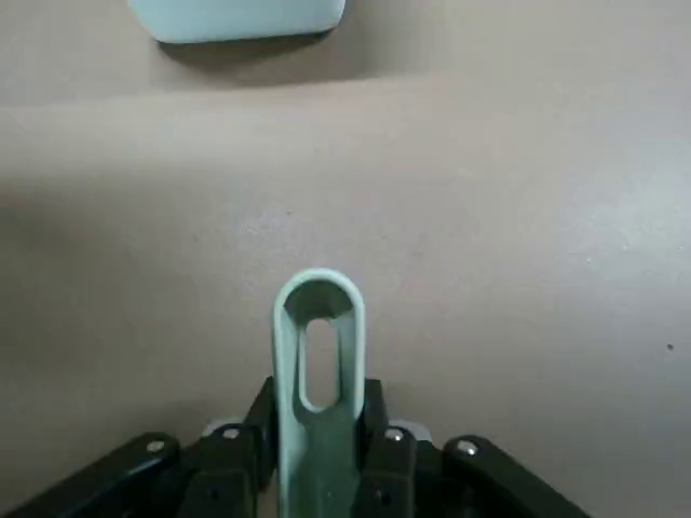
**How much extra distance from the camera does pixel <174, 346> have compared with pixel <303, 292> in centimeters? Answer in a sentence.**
Subtracting the depth of pixel <303, 292> from that of pixel <174, 346> gives 10.0 centimetres.

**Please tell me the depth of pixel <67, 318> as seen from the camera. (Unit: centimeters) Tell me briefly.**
By my estimate, pixel <67, 318> is 23.7 centimetres from the camera.

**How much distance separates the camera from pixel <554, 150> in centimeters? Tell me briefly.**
By my estimate, pixel <554, 150> is 27.1 centimetres from the camera.

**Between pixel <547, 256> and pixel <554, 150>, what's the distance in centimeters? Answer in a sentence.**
A string stretched from pixel <547, 256> to pixel <554, 150> would measure 7.4 centimetres.

